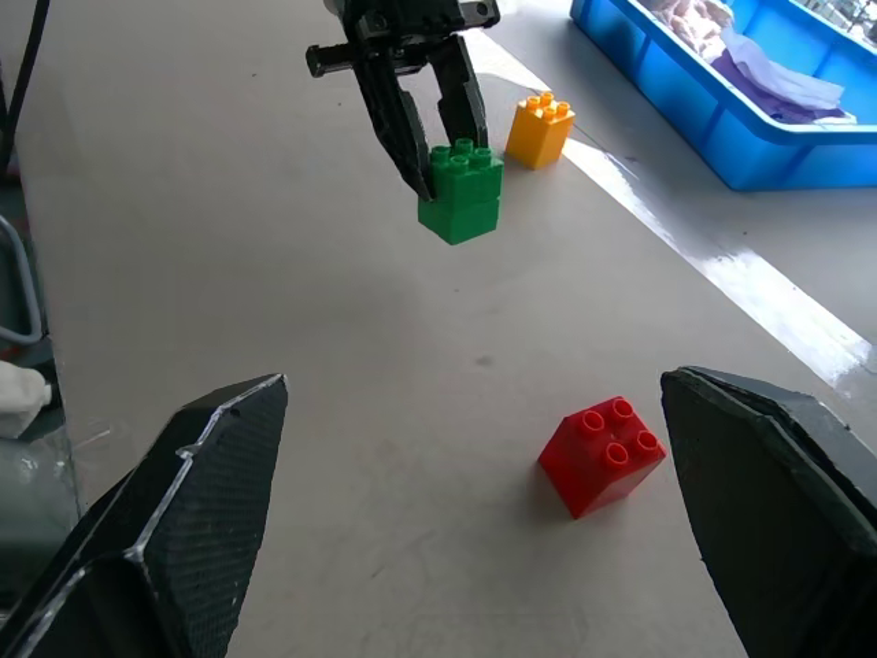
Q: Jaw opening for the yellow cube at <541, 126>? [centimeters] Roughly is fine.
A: Around 4 cm.
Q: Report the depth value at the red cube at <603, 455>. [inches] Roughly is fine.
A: Around 8 in.
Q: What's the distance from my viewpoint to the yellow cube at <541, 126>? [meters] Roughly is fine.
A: Around 0.35 m.
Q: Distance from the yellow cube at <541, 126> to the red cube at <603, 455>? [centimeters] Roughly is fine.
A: Around 24 cm.
